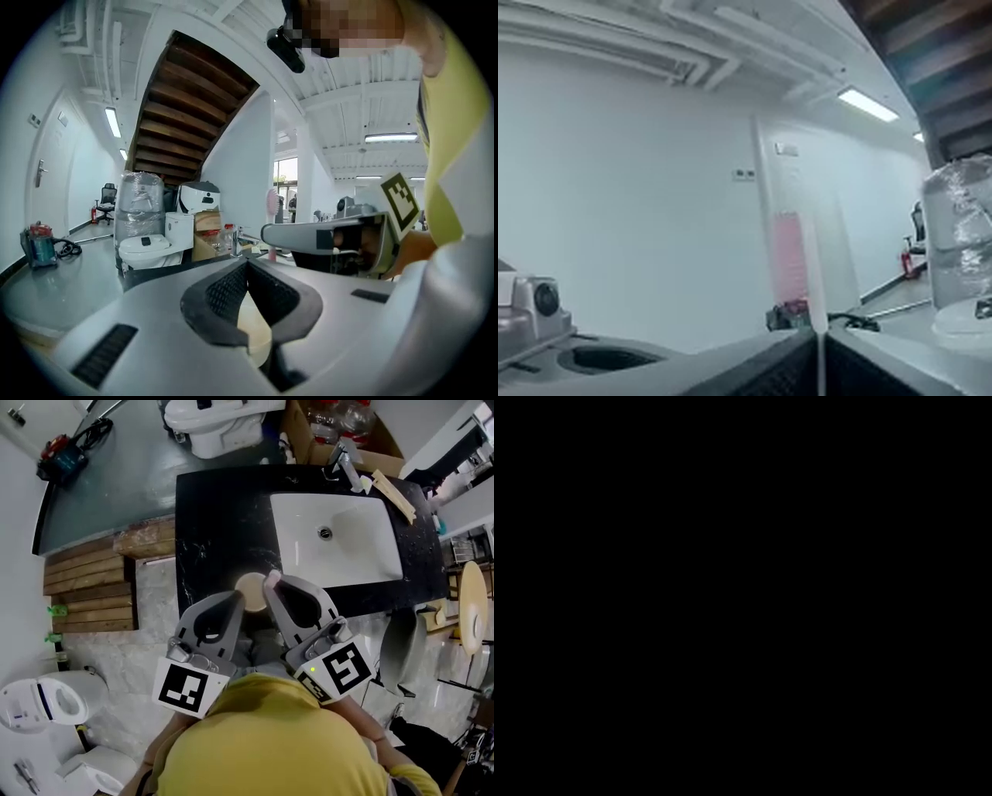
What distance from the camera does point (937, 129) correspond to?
189.3cm

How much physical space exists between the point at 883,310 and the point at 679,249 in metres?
2.21

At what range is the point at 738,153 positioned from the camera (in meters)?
2.53

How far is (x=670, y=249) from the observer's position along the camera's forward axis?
79.43 inches

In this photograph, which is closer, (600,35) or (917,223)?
(600,35)

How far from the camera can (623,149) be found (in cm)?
199.4

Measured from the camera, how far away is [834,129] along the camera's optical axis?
344.0cm

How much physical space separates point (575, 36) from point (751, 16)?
1243 millimetres

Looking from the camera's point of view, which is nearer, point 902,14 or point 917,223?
point 902,14

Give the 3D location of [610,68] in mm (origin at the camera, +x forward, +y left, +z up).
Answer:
(2038, 1040, 942)

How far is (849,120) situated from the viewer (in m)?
3.68

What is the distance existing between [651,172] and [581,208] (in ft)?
1.74

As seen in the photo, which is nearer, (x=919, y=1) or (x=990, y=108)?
(x=919, y=1)

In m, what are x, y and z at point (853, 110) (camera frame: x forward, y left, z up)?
(3.750, -1.506, 1.276)

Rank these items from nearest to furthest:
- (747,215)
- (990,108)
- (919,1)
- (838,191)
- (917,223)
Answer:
(919,1), (990,108), (747,215), (838,191), (917,223)

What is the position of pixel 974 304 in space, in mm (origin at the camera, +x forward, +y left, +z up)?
(840, -874, -436)

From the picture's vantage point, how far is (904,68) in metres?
1.67

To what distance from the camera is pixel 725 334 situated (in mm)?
2067

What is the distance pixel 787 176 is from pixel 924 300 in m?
2.10

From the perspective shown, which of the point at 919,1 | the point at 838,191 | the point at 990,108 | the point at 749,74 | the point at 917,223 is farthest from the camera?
the point at 917,223

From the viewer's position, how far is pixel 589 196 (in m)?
1.81

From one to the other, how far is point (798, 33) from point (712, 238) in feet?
6.14

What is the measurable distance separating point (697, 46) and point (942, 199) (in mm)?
1919
